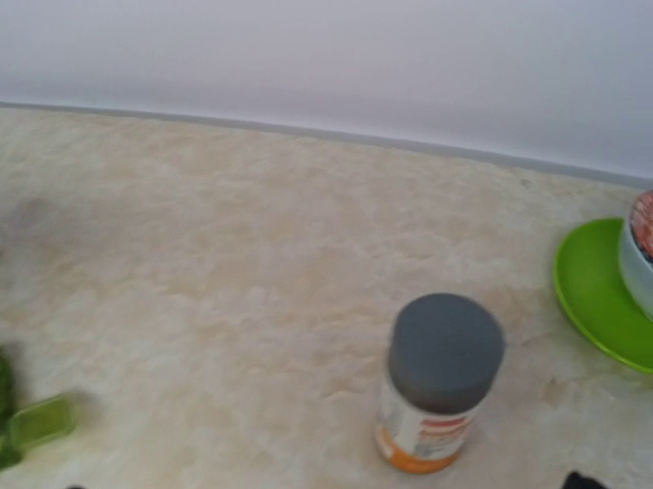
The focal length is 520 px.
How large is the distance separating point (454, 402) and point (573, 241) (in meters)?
0.233

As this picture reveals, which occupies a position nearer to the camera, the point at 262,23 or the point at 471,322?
the point at 471,322

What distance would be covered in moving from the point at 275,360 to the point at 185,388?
63 millimetres

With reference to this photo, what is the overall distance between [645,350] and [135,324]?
36.6 cm

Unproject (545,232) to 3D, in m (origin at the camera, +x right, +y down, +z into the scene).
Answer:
(0.188, -0.010, 0.417)

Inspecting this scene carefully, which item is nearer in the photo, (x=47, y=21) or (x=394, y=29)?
(x=394, y=29)

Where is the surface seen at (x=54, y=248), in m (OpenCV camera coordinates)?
(-0.232, 0.003, 0.423)

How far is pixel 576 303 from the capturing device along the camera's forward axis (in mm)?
357

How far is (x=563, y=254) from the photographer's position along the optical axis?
0.379 metres

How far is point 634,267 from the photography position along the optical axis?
31.4 cm

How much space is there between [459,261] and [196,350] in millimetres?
209

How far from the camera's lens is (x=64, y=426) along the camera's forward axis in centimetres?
29.1

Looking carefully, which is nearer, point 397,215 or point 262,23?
point 397,215

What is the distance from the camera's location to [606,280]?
0.371 metres

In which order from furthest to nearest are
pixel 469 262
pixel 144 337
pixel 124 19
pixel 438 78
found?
pixel 124 19
pixel 438 78
pixel 469 262
pixel 144 337

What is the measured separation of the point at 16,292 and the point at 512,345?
0.385 metres

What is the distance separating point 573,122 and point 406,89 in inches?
6.66

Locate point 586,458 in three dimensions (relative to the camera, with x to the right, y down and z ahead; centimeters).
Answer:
(16.2, 13.1, 28.4)

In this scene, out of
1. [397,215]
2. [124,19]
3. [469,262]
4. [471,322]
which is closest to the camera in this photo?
[471,322]

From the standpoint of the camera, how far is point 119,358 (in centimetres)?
34.7

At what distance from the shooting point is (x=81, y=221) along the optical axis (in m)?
0.445

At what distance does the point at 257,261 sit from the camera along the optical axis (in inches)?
15.97

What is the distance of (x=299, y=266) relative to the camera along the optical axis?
1.314ft
